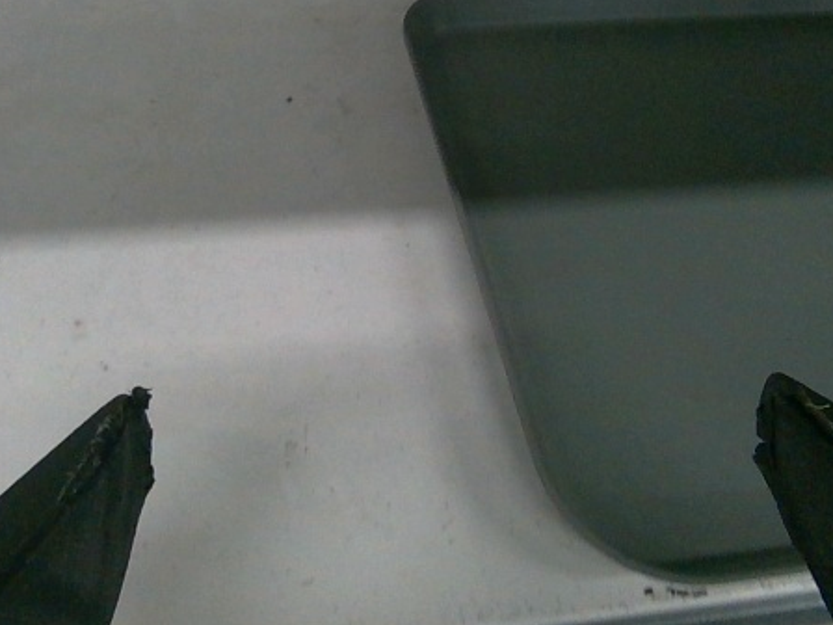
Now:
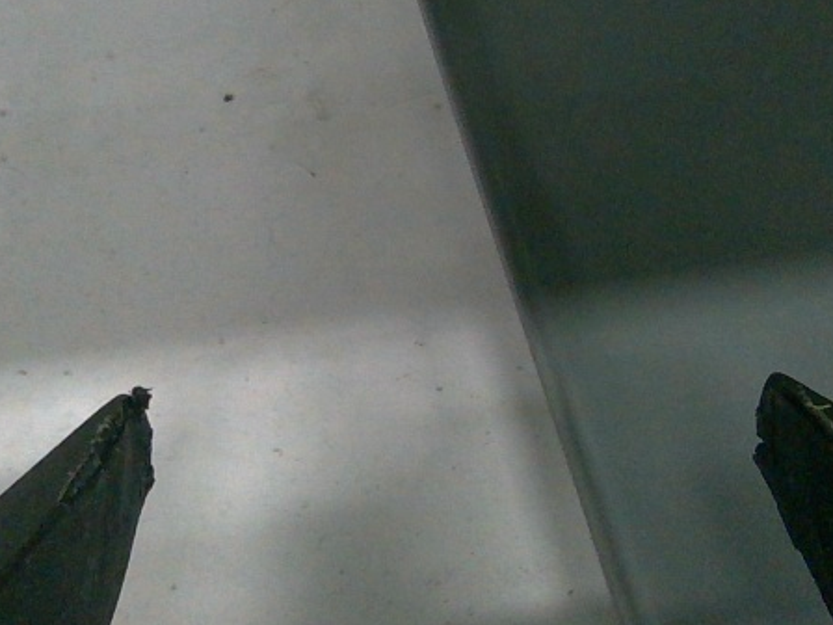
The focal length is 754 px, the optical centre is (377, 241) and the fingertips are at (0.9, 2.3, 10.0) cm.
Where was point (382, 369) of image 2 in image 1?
[375, 234]
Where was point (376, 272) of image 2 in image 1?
[375, 189]
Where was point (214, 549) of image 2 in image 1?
[278, 307]
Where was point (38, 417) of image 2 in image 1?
[180, 246]
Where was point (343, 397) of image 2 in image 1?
[352, 245]
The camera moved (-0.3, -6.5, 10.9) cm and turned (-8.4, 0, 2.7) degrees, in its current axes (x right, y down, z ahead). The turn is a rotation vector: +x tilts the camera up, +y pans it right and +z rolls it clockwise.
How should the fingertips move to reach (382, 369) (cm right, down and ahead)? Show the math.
Same point in image 1: (375, 234)
Lens distortion: small
Corrected for the turn = (375, 234) rotated by (8.4, 0, -2.7) degrees = (372, 123)
Parallax in y = 123 - 369 = -246 px
Pixels from centre = 123 - 241 = -118 px
Depth = (focal length × move down - pixels from centre × move ahead) / parallax = (754 × (-6.5) - (-118) × 10.9) / (-246) = (-4901 - (-1286.2)) / (-246) = -3614.8 / (-246) = 14.7 cm
Right of the camera = (x - centre x) × depth / focal length = (382 - 377) × 14.7 / 754 = 0.1 cm
Down from the camera = (y - centre y) × depth / focal length = (369 - 241) × 14.7 / 754 = 2.5 cm
From the fingertips = (right, down, depth) - fingertips = (0.1, 2.5, 14.7) - (0.9, 2.3, 10.0) = (-0.8, 0.2, 4.7) cm
Is that point where the fingertips would close? no
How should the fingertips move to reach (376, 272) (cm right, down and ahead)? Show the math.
Same point in image 1: (375, 189)
Lens distortion: small
Corrected for the turn = (375, 189) rotated by (8.4, 0, -2.7) degrees = (370, 76)
Parallax in y = 76 - 272 = -196 px
Pixels from centre = 76 - 241 = -165 px
Depth = (focal length × move down - pixels from centre × move ahead) / parallax = (754 × (-6.5) - (-165) × 10.9) / (-196) = (-4901 - (-1798.5)) / (-196) = -3102.5 / (-196) = 15.8 cm
Right of the camera = (x - centre x) × depth / focal length = (376 - 377) × 15.8 / 754 = 0.0 cm
Down from the camera = (y - centre y) × depth / focal length = (272 - 241) × 15.8 / 754 = 0.6 cm
From the fingertips = (right, down, depth) - fingertips = (0.0, 0.6, 15.8) - (0.9, 2.3, 10.0) = (-0.9, -1.7, 5.8) cm
Is that point where the fingertips would close? no
